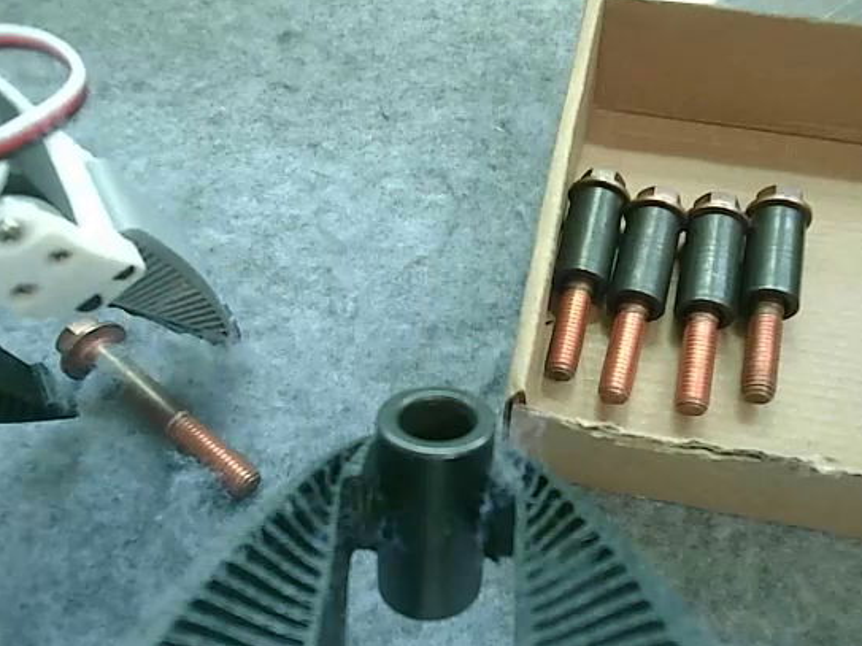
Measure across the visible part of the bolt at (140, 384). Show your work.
Real span ~ 7.2 cm
Edges: (63, 329), (257, 468)
Apparent span = sqrt((257 - 63)**2 + (468 - 329)**2) = 239 px
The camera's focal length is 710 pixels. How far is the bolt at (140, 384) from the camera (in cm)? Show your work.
Depth = focal length * real span / apparent span = 710 * 7.2 / 239 = 21.4 cm
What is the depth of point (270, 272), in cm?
24.1
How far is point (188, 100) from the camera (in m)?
0.283
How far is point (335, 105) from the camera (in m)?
0.282
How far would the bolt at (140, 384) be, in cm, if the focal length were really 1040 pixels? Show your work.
Depth = focal length * real span / apparent span = 1040 * 7.2 / 239 = 31.3 cm
